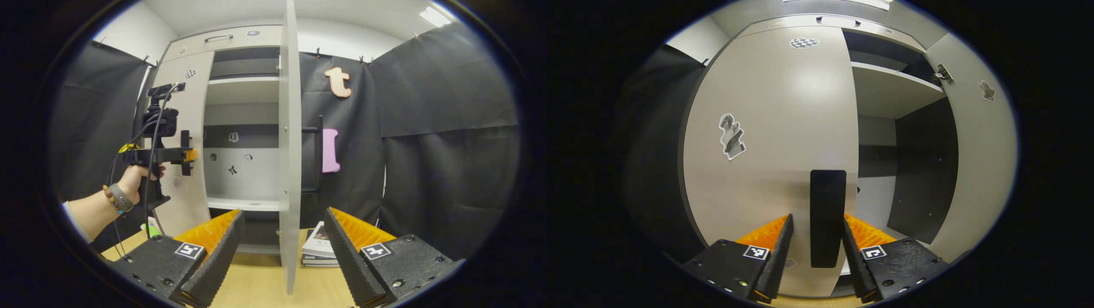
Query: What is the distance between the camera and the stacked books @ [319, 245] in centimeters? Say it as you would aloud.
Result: fifty-four centimetres
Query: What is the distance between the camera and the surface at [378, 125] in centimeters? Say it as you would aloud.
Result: ninety-six centimetres
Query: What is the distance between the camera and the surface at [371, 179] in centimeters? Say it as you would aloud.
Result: ninety-eight centimetres
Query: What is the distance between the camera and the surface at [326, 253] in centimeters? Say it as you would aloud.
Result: forty-nine centimetres
